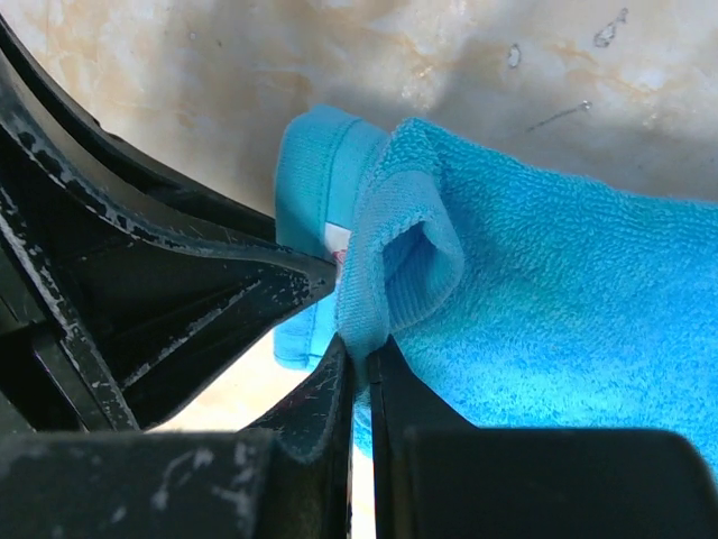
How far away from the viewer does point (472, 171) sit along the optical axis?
0.419 ft

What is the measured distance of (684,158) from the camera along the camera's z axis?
137 mm

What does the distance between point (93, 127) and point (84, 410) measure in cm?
7.0

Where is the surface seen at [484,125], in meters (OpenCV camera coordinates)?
(0.039, -0.045, 0.148)

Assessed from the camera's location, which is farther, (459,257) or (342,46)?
(342,46)

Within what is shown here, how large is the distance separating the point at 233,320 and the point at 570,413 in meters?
0.11

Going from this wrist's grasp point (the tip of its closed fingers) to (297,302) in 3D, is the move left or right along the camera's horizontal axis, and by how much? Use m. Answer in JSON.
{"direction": "left", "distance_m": 0.024}

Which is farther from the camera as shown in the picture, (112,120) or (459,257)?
(112,120)

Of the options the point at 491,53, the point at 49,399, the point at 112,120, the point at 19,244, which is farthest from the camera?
the point at 112,120

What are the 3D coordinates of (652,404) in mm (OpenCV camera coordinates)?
(96, 44, 153)

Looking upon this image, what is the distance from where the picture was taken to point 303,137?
0.14 metres

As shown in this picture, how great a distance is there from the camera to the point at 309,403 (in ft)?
0.29

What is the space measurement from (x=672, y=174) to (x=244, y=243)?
12.7cm

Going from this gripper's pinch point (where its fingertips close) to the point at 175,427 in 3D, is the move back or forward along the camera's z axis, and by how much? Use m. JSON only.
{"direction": "forward", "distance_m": 0.132}

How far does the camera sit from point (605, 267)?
0.14m

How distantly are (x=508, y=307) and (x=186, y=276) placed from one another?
0.09 meters

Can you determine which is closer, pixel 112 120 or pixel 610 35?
pixel 610 35

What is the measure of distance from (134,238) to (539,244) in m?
0.10

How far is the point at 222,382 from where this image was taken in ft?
0.81

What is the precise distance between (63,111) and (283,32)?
2.72 inches

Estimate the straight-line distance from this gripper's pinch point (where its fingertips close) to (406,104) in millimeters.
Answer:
74

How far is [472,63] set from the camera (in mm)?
140

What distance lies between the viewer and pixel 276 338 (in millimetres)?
203

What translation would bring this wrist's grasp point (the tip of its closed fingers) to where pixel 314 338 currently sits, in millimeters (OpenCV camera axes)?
(-21, 7, 53)

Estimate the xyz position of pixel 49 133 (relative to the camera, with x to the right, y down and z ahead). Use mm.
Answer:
(-52, -23, 84)

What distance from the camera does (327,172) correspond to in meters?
0.14

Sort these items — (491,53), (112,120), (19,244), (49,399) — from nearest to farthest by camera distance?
(19,244) < (49,399) < (491,53) < (112,120)
